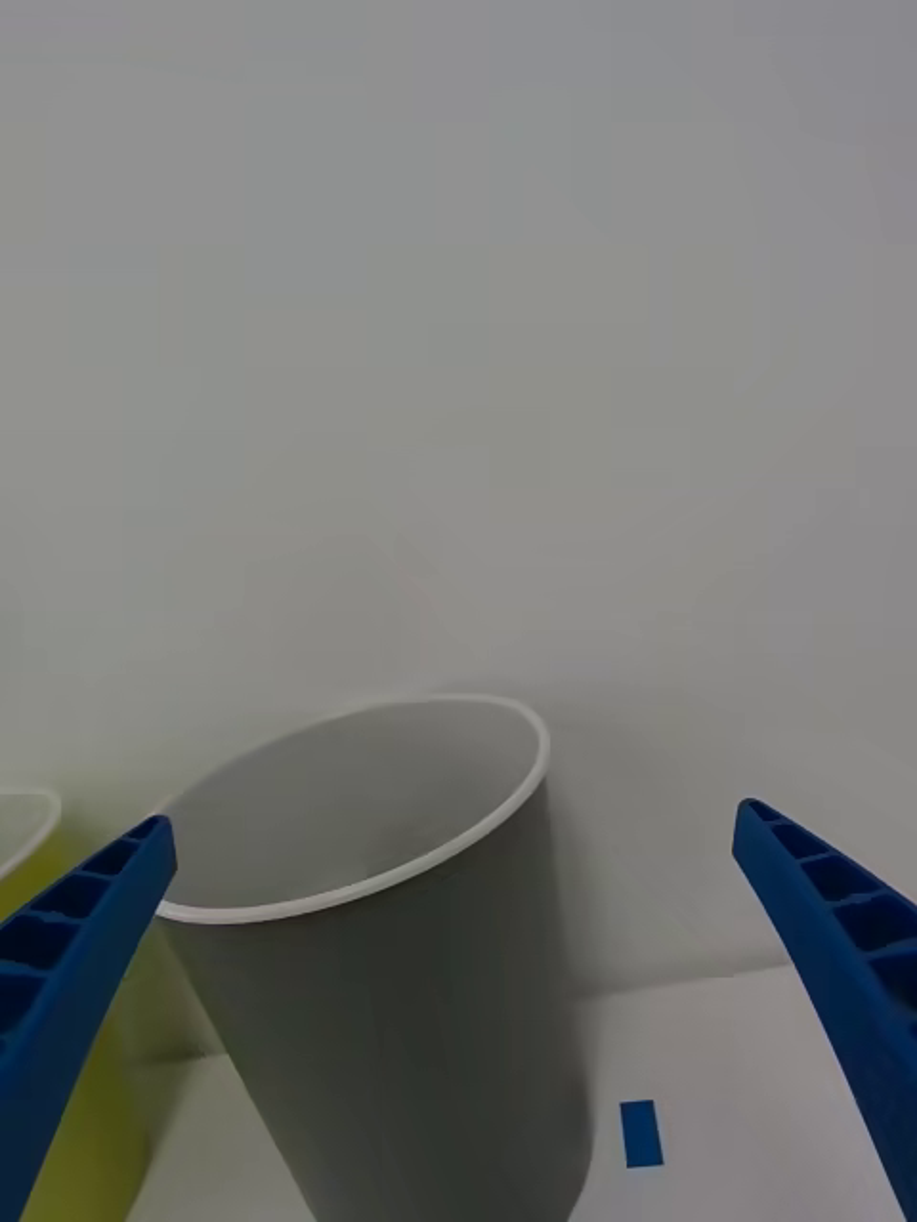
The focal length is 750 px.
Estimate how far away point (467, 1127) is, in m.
0.315
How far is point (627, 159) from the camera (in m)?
0.377
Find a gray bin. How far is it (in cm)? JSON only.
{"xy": [421, 1012], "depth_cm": 29.2}
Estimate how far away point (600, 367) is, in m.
0.403
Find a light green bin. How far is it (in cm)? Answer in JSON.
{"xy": [132, 1129], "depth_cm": 44.2}
